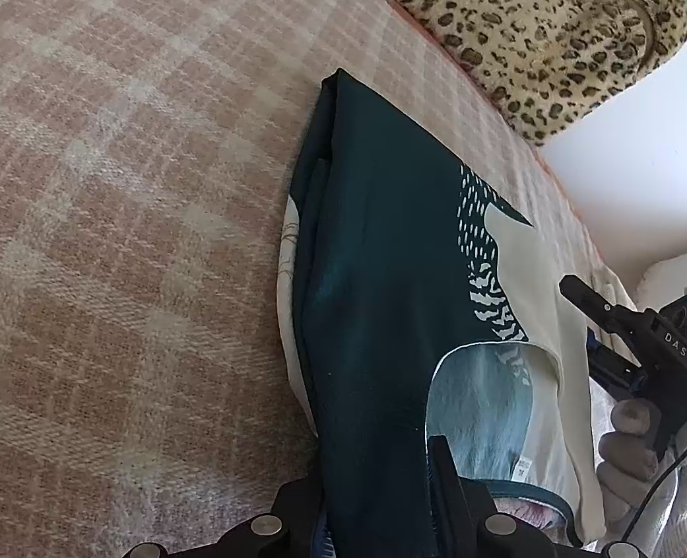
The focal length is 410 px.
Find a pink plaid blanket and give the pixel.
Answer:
(85, 248)

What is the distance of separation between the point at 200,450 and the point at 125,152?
0.097 meters

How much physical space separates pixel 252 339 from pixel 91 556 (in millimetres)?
81

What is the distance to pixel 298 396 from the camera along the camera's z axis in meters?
0.126

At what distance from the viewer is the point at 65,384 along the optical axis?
8.3cm

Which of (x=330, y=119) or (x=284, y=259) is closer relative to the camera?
(x=284, y=259)

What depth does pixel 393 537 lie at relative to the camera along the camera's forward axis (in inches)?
3.89

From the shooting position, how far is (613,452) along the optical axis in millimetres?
220

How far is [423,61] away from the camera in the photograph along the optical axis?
0.335 metres

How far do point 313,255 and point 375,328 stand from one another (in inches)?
1.35

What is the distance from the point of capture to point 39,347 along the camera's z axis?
0.082m

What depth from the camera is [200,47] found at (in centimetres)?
15.9

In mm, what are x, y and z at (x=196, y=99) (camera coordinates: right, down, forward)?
(-60, -75, 147)

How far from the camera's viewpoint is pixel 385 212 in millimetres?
177

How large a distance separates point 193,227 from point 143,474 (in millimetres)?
77

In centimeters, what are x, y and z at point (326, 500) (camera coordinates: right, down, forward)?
(-0.5, 5.4, 9.0)

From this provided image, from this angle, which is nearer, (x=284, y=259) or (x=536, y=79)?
(x=284, y=259)
